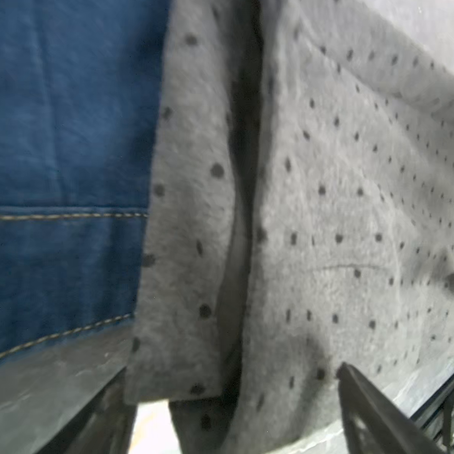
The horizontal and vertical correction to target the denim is six centimetres to the left and nine centimetres up.
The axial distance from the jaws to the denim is two centimetres.
